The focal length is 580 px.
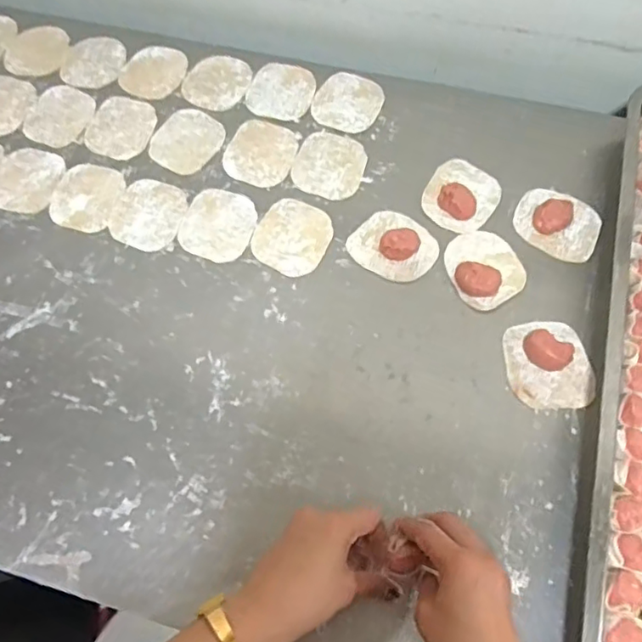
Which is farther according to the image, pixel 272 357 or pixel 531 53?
pixel 531 53

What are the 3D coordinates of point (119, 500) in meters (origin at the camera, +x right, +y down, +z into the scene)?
(-0.174, 0.155, 0.501)

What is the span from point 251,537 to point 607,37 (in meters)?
0.616

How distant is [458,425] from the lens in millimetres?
515

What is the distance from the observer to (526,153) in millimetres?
629

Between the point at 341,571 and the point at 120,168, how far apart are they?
1.575 ft

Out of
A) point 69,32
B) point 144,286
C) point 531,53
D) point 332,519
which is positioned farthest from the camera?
point 69,32

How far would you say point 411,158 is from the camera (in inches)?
24.82

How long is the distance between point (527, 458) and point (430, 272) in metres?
0.195

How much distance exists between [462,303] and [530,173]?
17.7cm

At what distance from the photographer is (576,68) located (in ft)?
2.117

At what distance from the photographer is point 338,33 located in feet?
2.311

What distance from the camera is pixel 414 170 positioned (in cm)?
62.3

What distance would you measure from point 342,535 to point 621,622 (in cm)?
21.1

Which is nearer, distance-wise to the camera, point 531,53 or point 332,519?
point 332,519

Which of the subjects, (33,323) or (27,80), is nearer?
(33,323)

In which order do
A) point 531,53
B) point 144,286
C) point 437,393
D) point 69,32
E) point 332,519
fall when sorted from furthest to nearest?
point 69,32
point 531,53
point 144,286
point 437,393
point 332,519

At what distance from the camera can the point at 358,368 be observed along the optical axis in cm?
53.6

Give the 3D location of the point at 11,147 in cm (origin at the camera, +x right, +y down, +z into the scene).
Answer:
(-35.0, -19.6, 65.8)

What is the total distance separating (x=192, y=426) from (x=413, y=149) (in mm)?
372

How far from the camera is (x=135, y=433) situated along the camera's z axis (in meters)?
0.524

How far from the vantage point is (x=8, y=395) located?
543mm

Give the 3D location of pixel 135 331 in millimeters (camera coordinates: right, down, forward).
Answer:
(-180, 10, 563)
